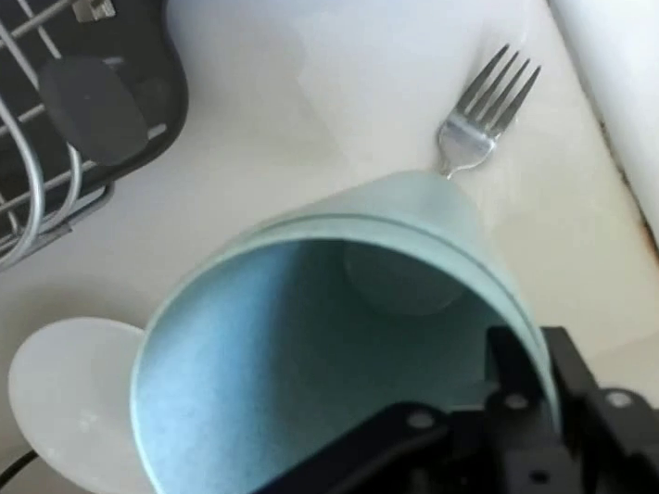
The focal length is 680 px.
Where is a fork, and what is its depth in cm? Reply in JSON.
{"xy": [482, 114], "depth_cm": 33.8}
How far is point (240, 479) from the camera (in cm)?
16.2
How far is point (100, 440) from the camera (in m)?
0.44
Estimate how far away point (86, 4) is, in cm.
32.1
